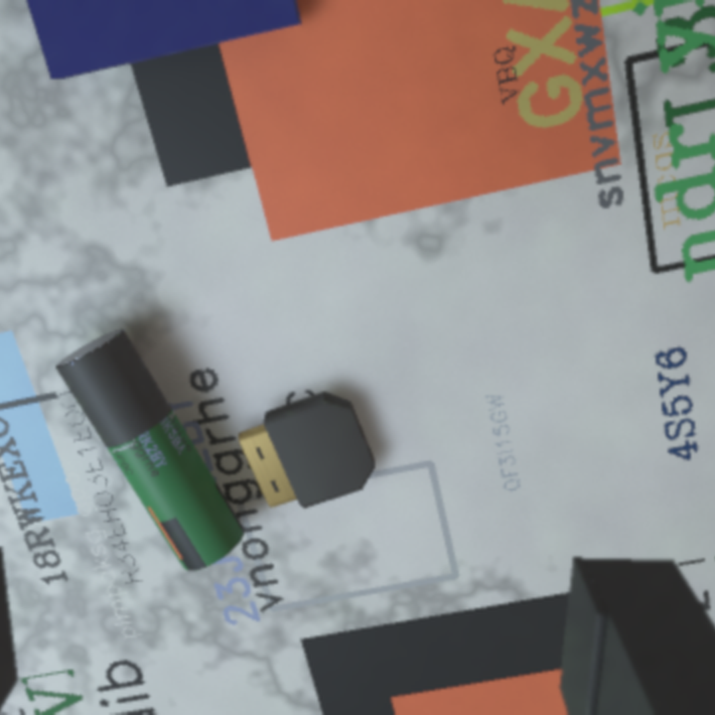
Question: Would the tool's pointing direction hit within 10 millimetres of the plug?
Answer: no

Question: The battery sideways from the fingers: how far? Roughly is fine. Write numbers in words.
Answer: left: forty-eight millimetres

Question: Looking at the gripper, is the point at x=58, y=461 off to its left or its right?
Answer: left

Question: Range to the plug? Roughly is fine. Write numbers in words.
Answer: two hundred fifty-two millimetres

Question: How far in front of the end effector tip, along its axis, is the battery? Roughly is fine. Write numbers in words.
Answer: one hundred eleven millimetres

